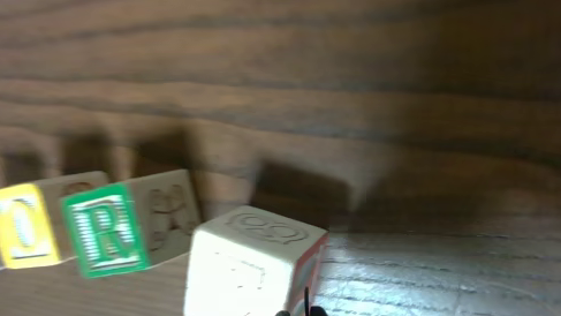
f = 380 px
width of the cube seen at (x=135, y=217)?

2.7 cm

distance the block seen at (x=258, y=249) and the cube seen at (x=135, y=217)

4.1 cm

